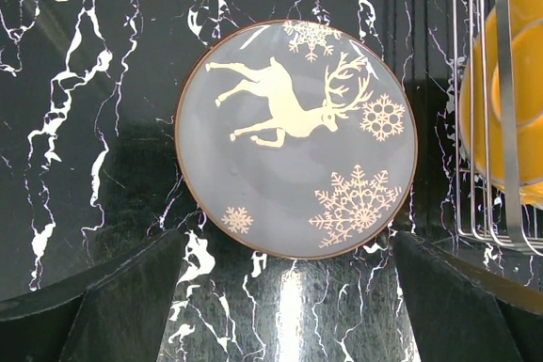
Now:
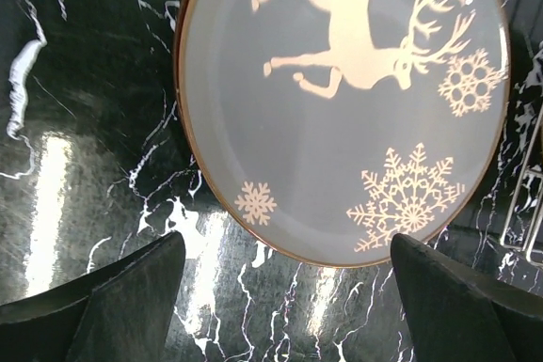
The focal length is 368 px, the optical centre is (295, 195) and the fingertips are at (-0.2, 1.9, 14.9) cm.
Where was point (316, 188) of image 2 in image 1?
[282, 206]
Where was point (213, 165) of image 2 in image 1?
[206, 200]
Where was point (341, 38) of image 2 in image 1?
[278, 109]
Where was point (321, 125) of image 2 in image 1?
[277, 165]
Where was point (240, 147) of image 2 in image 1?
[221, 186]
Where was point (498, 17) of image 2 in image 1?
[387, 71]
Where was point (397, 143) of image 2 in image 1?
[338, 167]
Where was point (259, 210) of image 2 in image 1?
[240, 224]
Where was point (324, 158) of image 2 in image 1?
[283, 186]
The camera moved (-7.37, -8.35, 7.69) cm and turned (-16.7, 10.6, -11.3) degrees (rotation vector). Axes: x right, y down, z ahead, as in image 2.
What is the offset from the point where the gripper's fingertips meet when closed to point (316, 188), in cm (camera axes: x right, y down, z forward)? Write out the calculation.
In image 1: (282, 206)
Lens distortion: small
Corrected for the turn = (282, 206) rotated by (16.7, -10.6, 11.3) degrees = (220, 86)
Parallax in y = 86 - 188 = -102 px
Pixels from centre = 86 - 195 = -109 px
Depth = (focal length · move down - pixels from centre · move ahead) / parallax = (368 · (-8.35) - (-109) · 7.69) / (-102) = (-3072.8 - (-838.21)) / (-102) = -2234.59 / (-102) = 21.9 cm
Right of the camera = (x - centre x) · depth / focal length = (316 - 295) · 21.9 / 368 = 1.2 cm
Down from the camera = (y - centre y) · depth / focal length = (188 - 195) · 21.9 / 368 = -0.4 cm
Offset = (right, down, depth) - fingertips = (1.2, -0.4, 21.9) - (-0.2, 1.9, 14.9) = (1.4, -2.3, 7.0) cm
Would the fingertips close on that exact spot? no
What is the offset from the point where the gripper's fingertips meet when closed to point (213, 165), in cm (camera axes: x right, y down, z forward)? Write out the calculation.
In image 1: (206, 200)
Lens distortion: small
Corrected for the turn = (206, 200) rotated by (16.7, -10.6, 11.3) degrees = (135, 60)
Parallax in y = 60 - 165 = -105 px
Pixels from centre = 60 - 195 = -135 px
Depth = (focal length · move down - pixels from centre · move ahead) / parallax = (368 · (-8.35) - (-135) · 7.69) / (-105) = (-3072.8 - (-1038.15)) / (-105) = -2034.65 / (-105) = 19.4 cm
Right of the camera = (x - centre x) · depth / focal length = (213 - 295) · 19.4 / 368 = -4.3 cm
Down from the camera = (y - centre y) · depth / focal length = (165 - 195) · 19.4 / 368 = -1.6 cm
Offset = (right, down, depth) - fingertips = (-4.3, -1.6, 19.4) - (-0.2, 1.9, 14.9) = (-4.1, -3.5, 4.5) cm
Would the fingertips close on that exact spot? no
